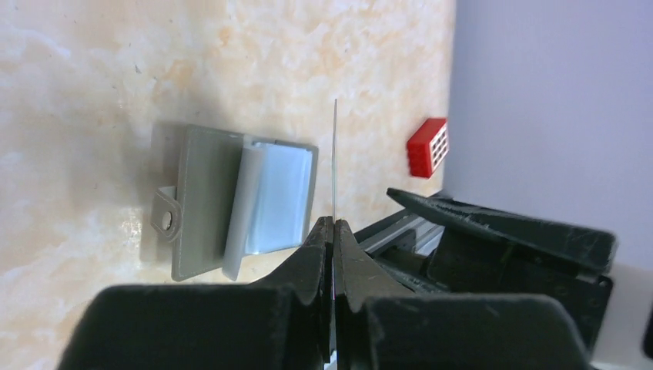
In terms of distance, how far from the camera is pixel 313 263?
0.301 ft

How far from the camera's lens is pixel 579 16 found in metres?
0.556

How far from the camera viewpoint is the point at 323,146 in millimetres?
359

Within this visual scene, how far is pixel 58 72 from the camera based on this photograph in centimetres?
17.4

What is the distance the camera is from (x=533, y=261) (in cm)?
19.6

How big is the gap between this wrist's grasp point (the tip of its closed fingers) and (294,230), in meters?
0.179

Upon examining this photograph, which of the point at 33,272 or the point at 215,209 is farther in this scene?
the point at 215,209

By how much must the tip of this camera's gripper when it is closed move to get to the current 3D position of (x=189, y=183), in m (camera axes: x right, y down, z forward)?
(-0.092, -0.020, 0.065)

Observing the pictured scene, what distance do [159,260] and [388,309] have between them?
0.239 meters

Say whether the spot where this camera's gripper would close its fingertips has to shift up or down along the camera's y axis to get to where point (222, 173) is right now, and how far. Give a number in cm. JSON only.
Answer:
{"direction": "up", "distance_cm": 2.8}

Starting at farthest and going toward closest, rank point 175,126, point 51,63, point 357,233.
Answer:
point 357,233
point 175,126
point 51,63

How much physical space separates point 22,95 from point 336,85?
0.263m

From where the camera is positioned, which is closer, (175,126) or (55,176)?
(55,176)

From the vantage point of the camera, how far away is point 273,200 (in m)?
0.294

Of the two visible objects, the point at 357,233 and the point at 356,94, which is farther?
the point at 357,233

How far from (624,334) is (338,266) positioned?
180 millimetres

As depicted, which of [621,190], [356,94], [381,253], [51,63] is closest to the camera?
[51,63]

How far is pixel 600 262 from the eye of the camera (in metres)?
0.173

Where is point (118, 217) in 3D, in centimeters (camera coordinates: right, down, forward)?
(-13.3, 2.0, 20.6)

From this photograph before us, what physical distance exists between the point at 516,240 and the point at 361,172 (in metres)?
0.254

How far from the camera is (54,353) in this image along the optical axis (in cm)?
18.9

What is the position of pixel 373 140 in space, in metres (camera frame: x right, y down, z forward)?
(0.055, -0.059, 0.442)

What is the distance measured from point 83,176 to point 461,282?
241mm

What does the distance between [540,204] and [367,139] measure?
42.9 centimetres

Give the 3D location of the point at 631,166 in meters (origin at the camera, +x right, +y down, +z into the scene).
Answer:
(0.501, -0.030, 0.549)

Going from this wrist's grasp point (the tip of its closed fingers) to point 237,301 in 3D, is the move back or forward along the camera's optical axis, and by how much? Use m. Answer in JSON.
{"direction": "back", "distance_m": 0.117}

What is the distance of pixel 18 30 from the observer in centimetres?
16.0
